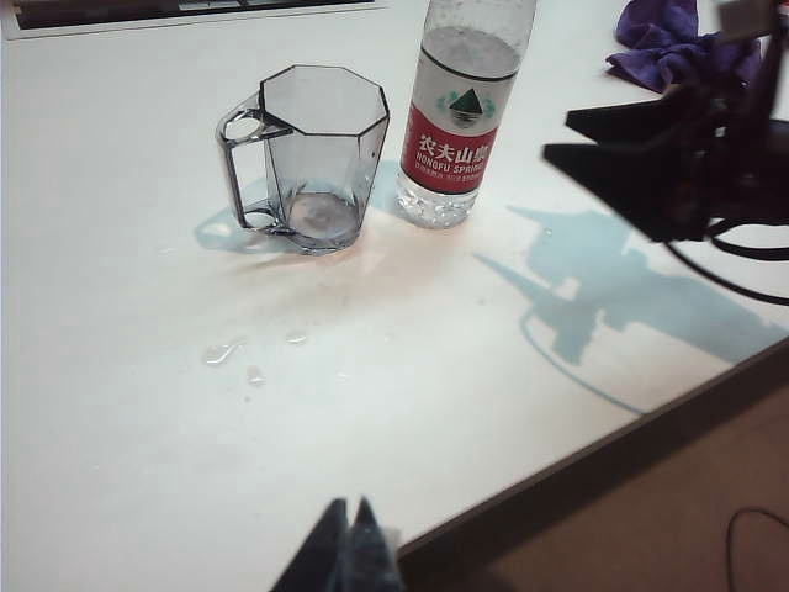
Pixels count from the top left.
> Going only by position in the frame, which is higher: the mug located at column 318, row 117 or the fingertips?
The mug located at column 318, row 117 is higher in the frame.
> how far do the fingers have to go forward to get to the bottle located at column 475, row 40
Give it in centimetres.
About 31.7 cm along the axis.
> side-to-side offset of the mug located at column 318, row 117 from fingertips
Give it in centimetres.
Around 5.3 cm left.
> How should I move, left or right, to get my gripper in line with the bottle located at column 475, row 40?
Looks like right.
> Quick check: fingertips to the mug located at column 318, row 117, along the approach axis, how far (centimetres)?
32.8 cm.
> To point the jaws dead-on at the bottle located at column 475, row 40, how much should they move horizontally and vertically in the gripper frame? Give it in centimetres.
Move the gripper 5.0 cm right and 5.0 cm up.
